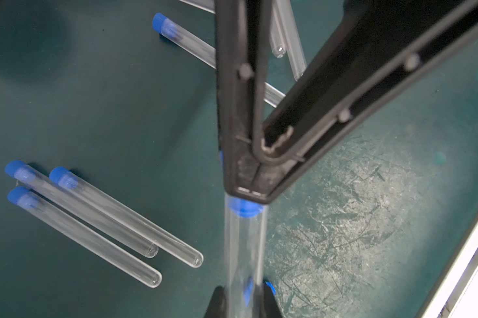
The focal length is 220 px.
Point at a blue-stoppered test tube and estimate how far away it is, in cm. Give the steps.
Location: (22, 197)
Endpoints: (11, 190), (160, 282)
Apparent size = √((160 - 11)² + (282 - 190)²) = 175 px
Real size ≈ 16.4 cm
Distance from the camera = focal length × real size / apparent size = 220 × 16.4 / 175 = 20.6 cm
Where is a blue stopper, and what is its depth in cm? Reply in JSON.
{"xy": [61, 175], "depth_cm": 20.2}
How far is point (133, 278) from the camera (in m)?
0.202
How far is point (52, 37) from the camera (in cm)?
21.7
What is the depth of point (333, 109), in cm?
5.5
